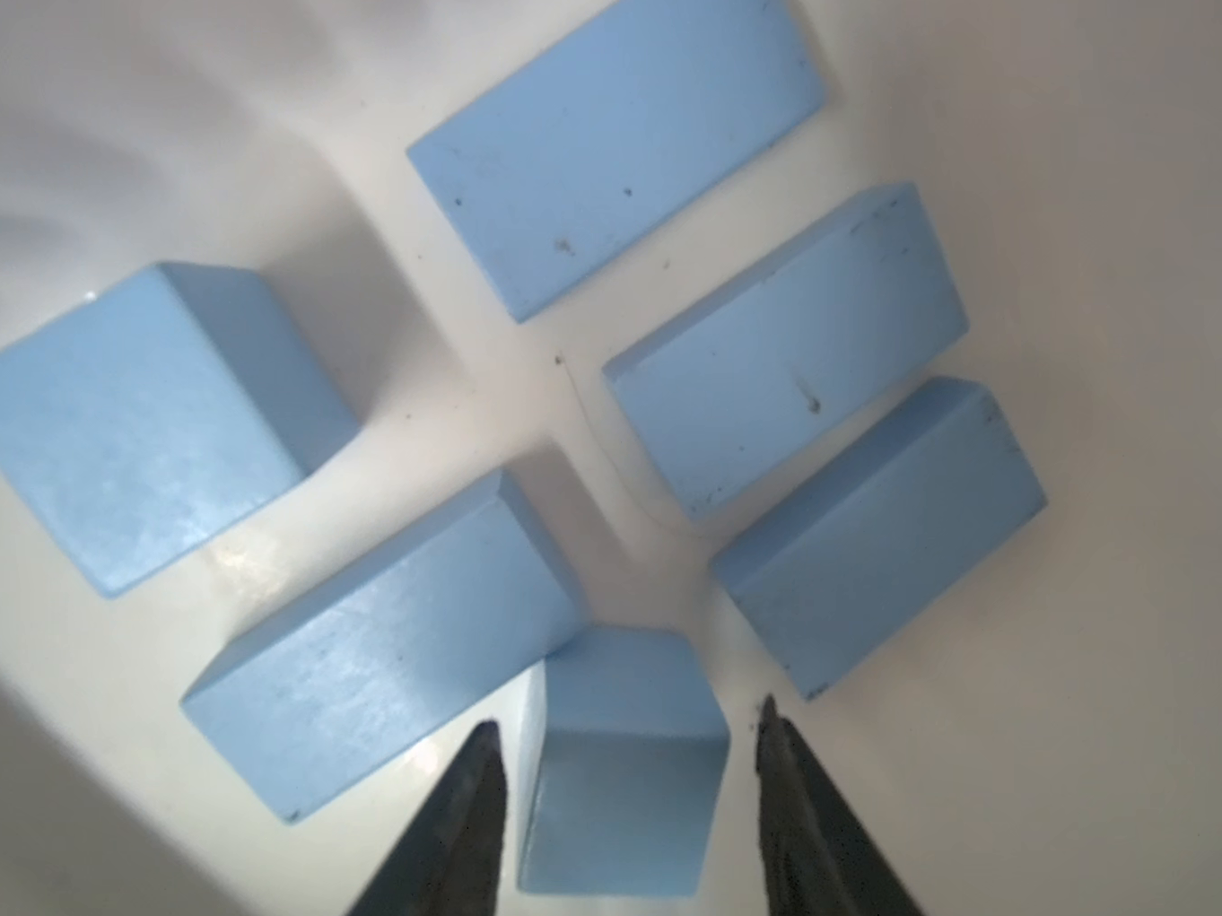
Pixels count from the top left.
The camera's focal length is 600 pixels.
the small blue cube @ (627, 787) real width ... 2.8 centimetres
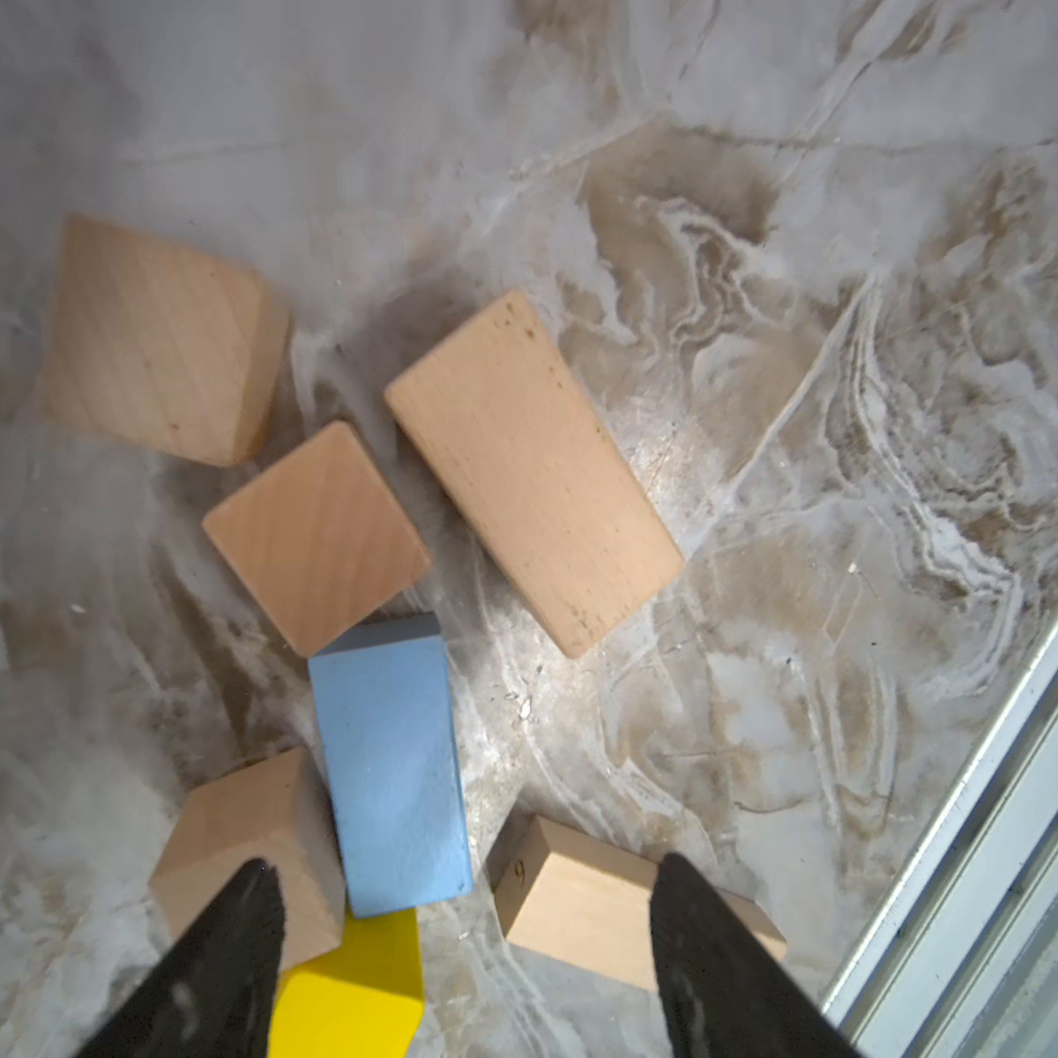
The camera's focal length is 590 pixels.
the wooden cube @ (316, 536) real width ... 3.0 centimetres
